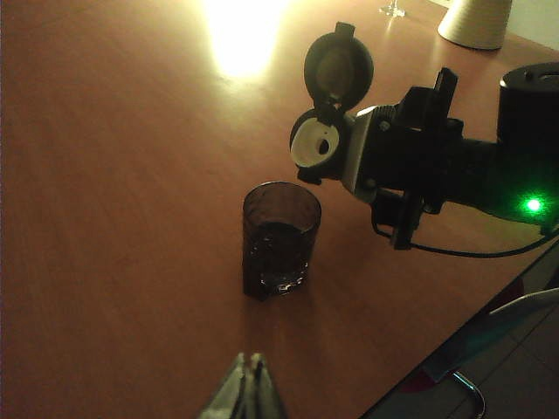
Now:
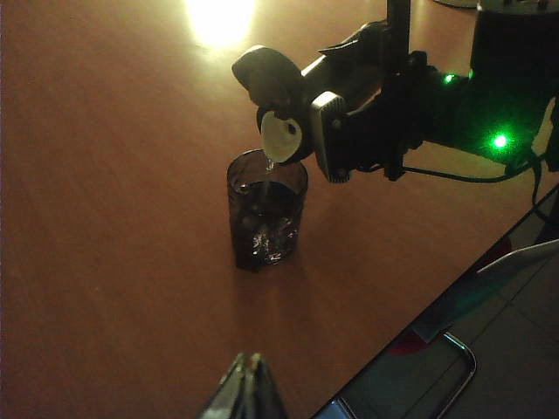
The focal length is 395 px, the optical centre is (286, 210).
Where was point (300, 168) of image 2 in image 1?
[314, 203]
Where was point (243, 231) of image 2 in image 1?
[254, 259]
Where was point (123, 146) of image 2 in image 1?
[144, 170]
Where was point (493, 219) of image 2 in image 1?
[505, 261]
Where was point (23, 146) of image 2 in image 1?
[48, 166]
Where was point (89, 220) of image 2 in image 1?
[107, 241]
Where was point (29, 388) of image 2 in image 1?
[38, 406]
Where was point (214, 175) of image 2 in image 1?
[230, 203]
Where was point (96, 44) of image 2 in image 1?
[124, 71]
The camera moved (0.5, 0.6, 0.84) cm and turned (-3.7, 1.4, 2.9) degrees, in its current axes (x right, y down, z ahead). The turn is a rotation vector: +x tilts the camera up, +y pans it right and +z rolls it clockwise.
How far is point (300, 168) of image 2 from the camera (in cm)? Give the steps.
In image 1: (314, 203)
Lens distortion: small
Corrected for the turn = (314, 203) rotated by (3.7, -1.4, -2.9) degrees = (303, 176)
Shift in y = 176 - 168 = 8 px, too small to triangulate
Depth ≈ 39.6 cm
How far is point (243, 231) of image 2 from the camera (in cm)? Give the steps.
In image 1: (254, 259)
Lens distortion: small
Corrected for the turn = (254, 259) rotated by (3.7, -1.4, -2.9) degrees = (246, 235)
Shift in y = 235 - 231 = 4 px, too small to triangulate
Depth ≈ 38.6 cm
